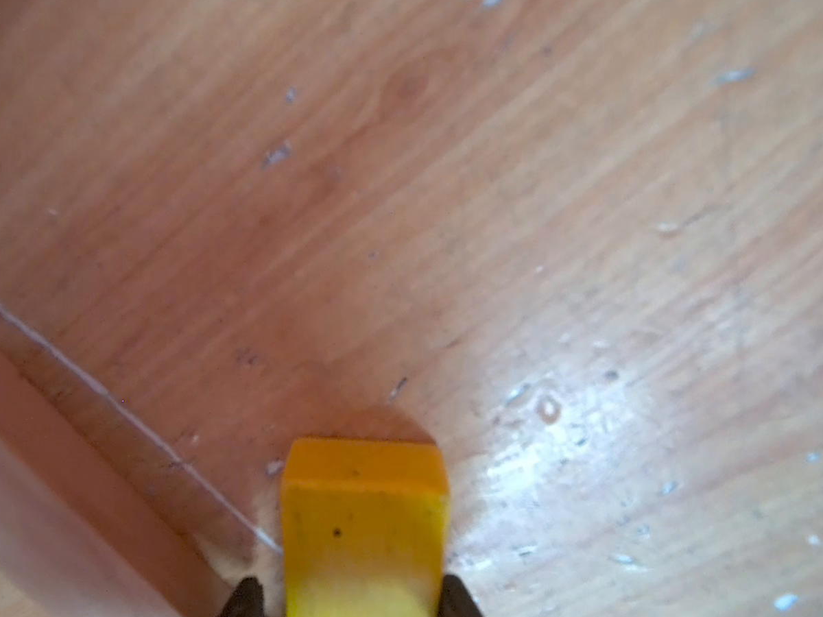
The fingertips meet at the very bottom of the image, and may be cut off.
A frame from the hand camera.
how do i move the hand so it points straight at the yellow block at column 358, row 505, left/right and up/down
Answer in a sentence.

Move 0.2 cm to the right and 2.9 cm up to align with the yellow block at column 358, row 505.

